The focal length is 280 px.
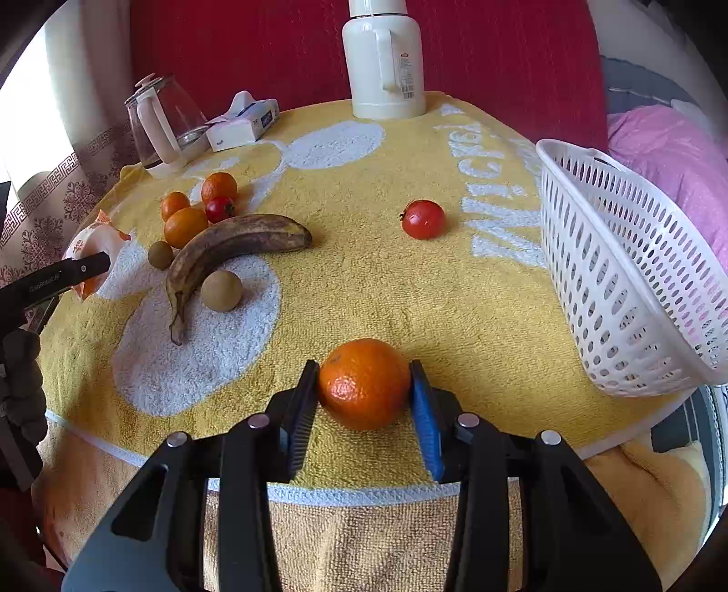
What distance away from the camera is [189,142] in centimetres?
36.8

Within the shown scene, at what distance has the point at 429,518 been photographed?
82 millimetres

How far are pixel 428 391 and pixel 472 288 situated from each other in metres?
0.085

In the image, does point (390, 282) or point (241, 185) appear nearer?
point (390, 282)

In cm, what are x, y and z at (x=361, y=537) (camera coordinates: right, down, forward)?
(0.1, 9.5, 8.2)

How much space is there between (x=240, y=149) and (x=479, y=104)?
707mm

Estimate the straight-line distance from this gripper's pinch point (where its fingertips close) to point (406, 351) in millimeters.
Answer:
26

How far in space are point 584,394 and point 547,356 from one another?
0.031 meters

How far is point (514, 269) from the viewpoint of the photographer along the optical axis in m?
0.159

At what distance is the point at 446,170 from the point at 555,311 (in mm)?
174

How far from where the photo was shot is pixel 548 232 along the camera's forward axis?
0.132 meters

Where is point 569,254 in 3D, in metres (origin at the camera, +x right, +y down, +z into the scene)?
(0.099, -0.021, 0.104)

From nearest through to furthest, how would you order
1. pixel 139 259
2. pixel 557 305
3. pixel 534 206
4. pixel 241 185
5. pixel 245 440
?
1. pixel 245 440
2. pixel 557 305
3. pixel 534 206
4. pixel 139 259
5. pixel 241 185

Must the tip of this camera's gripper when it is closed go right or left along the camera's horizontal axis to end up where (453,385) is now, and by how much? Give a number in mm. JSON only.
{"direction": "right", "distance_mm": 43}

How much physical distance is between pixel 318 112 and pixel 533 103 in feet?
2.344

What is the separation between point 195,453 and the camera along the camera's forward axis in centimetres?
6.4

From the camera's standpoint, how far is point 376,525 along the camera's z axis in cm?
8.5

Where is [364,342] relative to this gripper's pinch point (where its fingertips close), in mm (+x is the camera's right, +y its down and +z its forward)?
(0, -19, -18)

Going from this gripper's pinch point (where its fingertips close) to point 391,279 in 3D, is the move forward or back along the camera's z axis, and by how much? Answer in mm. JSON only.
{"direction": "forward", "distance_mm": 38}

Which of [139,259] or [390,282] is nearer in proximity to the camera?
[390,282]

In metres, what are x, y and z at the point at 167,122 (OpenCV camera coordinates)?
(-0.320, -0.292, 0.311)

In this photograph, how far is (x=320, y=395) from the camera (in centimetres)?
10.6

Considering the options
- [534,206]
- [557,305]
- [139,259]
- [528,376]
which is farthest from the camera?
[139,259]

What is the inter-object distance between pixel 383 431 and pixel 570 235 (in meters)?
0.121

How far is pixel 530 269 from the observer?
157mm

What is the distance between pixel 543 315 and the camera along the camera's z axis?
13.5cm

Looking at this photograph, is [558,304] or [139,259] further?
[139,259]
